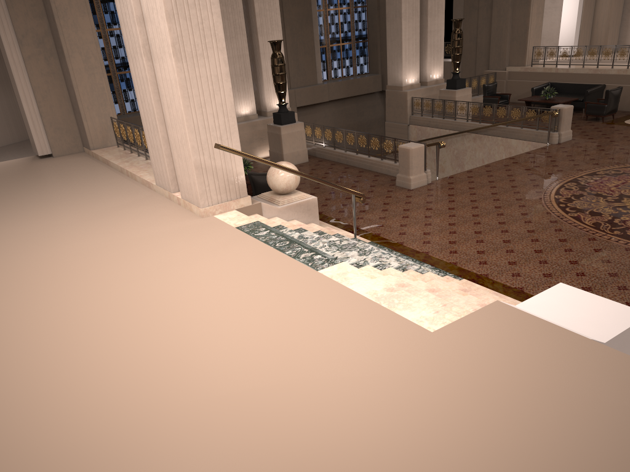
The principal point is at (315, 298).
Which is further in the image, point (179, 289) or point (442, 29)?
point (442, 29)

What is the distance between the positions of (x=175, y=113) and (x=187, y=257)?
2.05 metres

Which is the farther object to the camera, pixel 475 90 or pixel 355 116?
pixel 355 116

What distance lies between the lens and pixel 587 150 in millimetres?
12198

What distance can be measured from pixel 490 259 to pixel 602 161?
5726 mm

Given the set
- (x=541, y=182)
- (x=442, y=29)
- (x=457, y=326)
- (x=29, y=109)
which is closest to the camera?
(x=457, y=326)

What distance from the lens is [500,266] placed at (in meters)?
7.33

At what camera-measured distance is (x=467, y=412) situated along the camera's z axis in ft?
11.0

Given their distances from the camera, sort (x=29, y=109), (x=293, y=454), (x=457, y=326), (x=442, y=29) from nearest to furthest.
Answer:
1. (x=293, y=454)
2. (x=457, y=326)
3. (x=29, y=109)
4. (x=442, y=29)

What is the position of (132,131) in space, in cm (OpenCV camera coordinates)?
(-346, -316, 1027)

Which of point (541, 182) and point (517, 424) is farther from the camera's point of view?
point (541, 182)

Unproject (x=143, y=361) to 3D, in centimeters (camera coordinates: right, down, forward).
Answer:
(-132, 49, 418)

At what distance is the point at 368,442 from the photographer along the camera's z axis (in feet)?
10.4

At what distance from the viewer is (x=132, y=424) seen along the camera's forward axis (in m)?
3.52

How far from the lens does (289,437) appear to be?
129 inches

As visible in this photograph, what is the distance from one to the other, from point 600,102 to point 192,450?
15922 mm

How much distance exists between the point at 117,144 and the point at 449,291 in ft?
28.6

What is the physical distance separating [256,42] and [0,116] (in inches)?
363

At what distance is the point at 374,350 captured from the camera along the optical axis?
405 centimetres

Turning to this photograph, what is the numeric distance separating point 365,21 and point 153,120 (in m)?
19.0

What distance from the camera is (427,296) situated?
16.4ft

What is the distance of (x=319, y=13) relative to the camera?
2204 cm

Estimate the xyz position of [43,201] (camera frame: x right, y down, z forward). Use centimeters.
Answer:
(-430, -153, 859)
